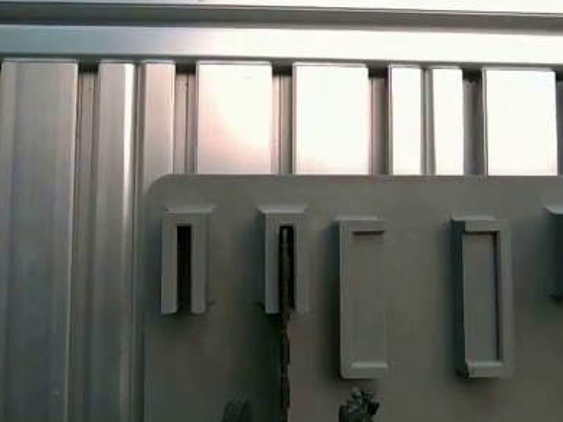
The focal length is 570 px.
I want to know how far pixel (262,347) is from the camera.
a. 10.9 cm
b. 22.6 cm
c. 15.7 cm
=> b
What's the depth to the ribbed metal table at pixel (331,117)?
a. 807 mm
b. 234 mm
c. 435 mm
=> b
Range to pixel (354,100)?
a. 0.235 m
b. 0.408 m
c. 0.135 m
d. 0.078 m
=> a
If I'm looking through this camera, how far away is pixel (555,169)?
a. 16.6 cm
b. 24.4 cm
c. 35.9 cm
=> b
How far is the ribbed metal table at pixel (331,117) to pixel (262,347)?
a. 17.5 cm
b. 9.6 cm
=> b
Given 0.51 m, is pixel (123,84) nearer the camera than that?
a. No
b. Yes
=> b
